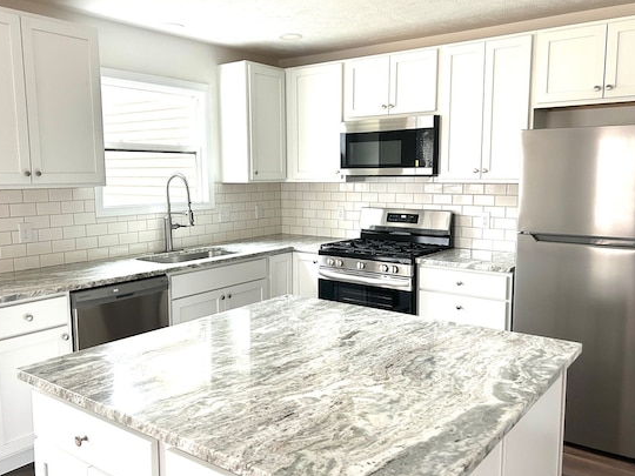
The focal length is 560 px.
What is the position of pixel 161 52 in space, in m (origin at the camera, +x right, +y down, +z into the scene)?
(-1.12, -1.34, 4.01)

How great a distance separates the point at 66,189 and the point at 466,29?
9.63 ft

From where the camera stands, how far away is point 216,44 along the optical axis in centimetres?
438

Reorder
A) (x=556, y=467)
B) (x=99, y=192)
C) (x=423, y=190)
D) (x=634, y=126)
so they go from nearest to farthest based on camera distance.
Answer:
(x=556, y=467) → (x=634, y=126) → (x=99, y=192) → (x=423, y=190)

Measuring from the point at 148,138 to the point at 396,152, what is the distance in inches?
70.6

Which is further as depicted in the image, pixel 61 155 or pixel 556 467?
pixel 61 155

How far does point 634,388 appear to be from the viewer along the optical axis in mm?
2924

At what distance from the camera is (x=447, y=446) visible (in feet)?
3.87

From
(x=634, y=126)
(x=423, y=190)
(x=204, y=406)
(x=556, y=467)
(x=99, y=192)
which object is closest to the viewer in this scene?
(x=204, y=406)

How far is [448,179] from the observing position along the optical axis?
387 centimetres

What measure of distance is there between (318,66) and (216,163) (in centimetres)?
111

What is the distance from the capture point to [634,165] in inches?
110

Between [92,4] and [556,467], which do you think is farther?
[92,4]

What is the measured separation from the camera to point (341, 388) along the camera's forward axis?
4.94 ft

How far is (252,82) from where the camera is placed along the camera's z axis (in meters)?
4.33

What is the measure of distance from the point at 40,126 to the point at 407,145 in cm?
234

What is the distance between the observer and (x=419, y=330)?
205cm

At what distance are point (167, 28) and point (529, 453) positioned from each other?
347 centimetres

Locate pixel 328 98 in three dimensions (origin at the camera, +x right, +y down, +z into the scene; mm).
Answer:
(86, -1086, 4358)

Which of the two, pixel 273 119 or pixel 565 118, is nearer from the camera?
pixel 565 118

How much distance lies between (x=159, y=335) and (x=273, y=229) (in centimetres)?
316

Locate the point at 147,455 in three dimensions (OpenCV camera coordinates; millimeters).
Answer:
(-410, 525, 1334)

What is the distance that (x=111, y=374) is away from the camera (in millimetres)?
1604
